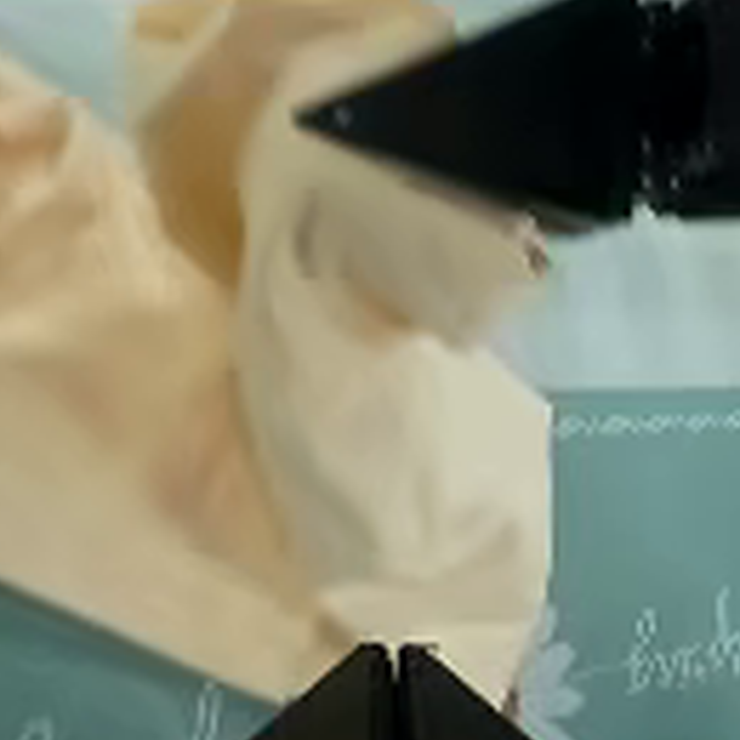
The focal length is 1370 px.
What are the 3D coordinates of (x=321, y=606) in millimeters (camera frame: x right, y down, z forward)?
(-17, 85, 489)

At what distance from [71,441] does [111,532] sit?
0.106 feet

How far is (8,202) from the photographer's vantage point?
45.5 centimetres

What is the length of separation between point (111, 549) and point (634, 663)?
0.272 metres

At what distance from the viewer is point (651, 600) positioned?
0.630m

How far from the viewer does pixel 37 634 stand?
43.3cm

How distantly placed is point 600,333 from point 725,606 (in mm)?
149

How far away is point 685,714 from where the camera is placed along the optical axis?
0.620 metres

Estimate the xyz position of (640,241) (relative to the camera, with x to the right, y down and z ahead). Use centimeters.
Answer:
(14.1, -6.7, 71.8)

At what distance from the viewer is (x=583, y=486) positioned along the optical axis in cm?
62.6

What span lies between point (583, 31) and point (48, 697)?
257mm

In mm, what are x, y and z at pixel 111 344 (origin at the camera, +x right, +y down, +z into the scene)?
(-86, -8, 461)

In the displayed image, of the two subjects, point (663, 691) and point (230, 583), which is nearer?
point (230, 583)

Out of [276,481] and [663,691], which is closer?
[276,481]

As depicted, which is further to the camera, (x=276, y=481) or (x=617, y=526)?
(x=617, y=526)

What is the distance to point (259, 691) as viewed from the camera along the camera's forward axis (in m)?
0.465

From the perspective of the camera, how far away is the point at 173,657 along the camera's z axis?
0.459 metres

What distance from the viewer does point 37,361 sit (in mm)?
444

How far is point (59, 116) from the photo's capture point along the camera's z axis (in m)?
0.471

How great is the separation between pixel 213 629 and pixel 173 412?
0.246ft

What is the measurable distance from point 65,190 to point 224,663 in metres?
0.167
